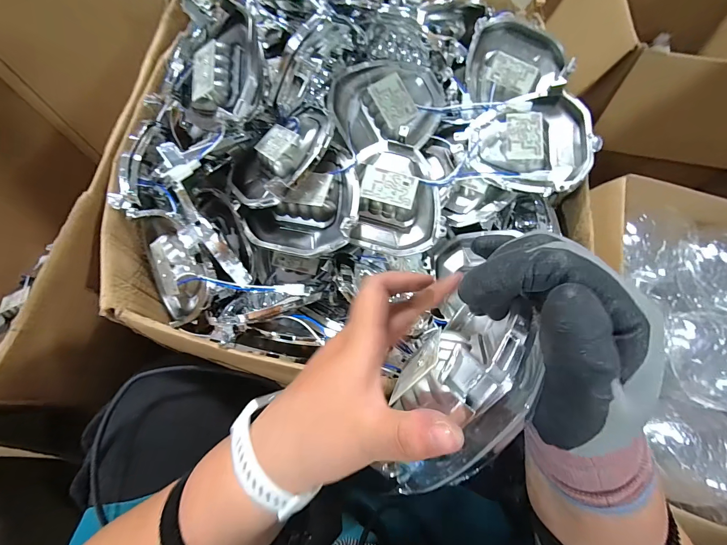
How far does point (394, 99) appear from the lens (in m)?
0.402

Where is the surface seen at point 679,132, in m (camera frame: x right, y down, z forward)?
(0.744, -0.329, 0.778)

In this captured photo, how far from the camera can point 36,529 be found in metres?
0.497

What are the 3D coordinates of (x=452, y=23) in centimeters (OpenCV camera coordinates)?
(14.8, -41.2, 54.7)

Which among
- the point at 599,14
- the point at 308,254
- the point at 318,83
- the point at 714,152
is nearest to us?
the point at 308,254

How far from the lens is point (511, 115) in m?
0.395

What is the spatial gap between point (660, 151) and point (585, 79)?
27.6 cm

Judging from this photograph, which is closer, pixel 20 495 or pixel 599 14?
pixel 20 495

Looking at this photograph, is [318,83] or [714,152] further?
[714,152]

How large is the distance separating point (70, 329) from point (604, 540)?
1.618ft

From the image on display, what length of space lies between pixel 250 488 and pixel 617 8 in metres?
1.035

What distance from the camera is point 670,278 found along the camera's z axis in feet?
1.854

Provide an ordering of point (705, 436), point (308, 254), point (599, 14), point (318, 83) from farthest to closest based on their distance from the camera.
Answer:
point (599, 14) > point (705, 436) > point (318, 83) > point (308, 254)

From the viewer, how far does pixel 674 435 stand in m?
0.518

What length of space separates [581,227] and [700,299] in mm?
335

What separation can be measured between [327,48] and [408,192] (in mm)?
201

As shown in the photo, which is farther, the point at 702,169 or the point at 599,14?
the point at 702,169

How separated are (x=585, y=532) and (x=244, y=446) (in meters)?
0.202

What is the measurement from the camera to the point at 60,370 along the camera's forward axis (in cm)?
35.7

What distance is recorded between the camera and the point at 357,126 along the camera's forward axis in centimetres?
42.3

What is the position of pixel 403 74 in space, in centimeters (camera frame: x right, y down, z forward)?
(5.0, -25.0, 41.9)

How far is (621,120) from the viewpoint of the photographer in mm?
782

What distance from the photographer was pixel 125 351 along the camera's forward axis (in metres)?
0.436
